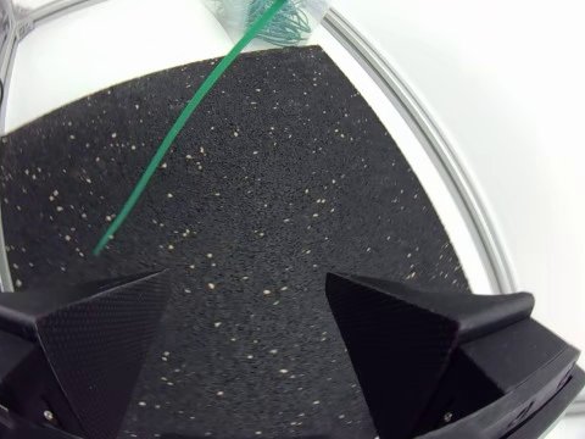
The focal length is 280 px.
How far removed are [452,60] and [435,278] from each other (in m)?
0.369

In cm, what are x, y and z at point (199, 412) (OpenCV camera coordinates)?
(-8.8, 20.5, 22.7)

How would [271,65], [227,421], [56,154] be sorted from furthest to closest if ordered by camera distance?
[271,65] → [56,154] → [227,421]

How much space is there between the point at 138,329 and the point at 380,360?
0.263 ft

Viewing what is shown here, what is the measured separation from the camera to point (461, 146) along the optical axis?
1.458 feet

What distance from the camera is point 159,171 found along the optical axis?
0.963ft

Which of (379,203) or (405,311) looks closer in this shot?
(405,311)

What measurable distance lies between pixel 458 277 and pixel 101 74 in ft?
2.160

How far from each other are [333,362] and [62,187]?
0.384 metres

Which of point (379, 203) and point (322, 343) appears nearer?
point (322, 343)

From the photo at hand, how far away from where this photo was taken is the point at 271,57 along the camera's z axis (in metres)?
0.410

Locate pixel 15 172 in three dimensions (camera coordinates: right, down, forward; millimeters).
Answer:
(-362, -58, 223)

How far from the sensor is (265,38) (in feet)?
1.339

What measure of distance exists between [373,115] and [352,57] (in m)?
0.178

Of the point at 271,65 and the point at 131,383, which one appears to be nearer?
the point at 131,383

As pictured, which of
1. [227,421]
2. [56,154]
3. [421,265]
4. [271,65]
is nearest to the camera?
[227,421]

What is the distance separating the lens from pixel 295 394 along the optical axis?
0.865 ft

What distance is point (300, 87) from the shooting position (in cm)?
40.4

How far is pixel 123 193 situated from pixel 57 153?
122 mm

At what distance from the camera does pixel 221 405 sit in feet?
0.777

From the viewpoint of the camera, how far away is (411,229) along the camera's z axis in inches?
14.99

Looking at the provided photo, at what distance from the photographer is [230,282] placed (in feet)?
0.927

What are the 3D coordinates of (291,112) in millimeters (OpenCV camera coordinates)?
(2, -153, 380)
